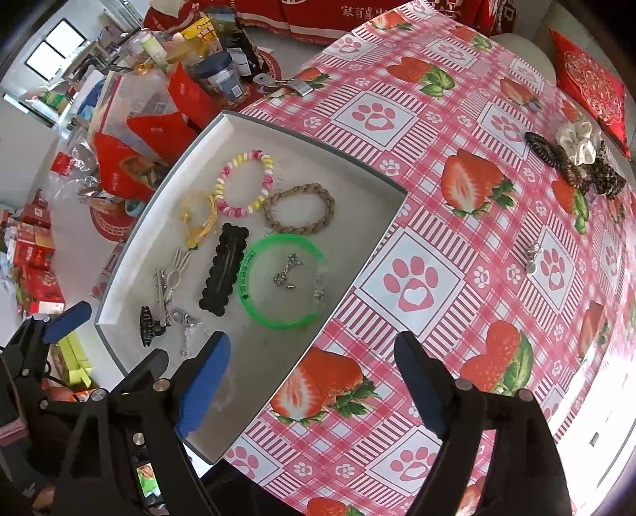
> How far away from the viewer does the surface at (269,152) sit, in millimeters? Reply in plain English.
From where the picture was taken, the surface at (269,152) is about 224 millimeters away.
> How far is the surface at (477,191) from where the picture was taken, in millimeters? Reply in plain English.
The distance between the lens and the surface at (477,191) is 190 millimeters.
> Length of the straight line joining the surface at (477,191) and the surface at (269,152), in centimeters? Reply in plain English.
The distance from the surface at (477,191) to the surface at (269,152) is 21.1 centimeters.
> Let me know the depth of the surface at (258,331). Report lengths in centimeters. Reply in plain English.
The surface at (258,331) sits 20.1 centimeters from the camera.
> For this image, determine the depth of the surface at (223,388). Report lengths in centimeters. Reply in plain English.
Along the camera's viewing axis, the surface at (223,388) is 19.9 centimeters out.
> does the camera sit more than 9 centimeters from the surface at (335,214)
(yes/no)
yes
